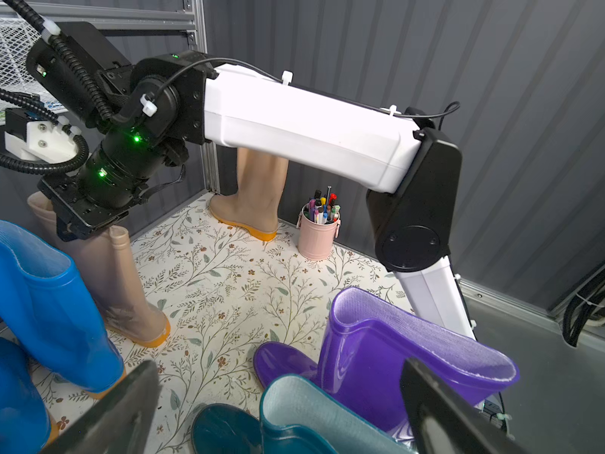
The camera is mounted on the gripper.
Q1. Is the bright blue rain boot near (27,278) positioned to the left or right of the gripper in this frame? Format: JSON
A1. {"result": "left"}

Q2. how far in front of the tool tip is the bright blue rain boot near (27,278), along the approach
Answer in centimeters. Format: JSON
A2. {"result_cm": 14}

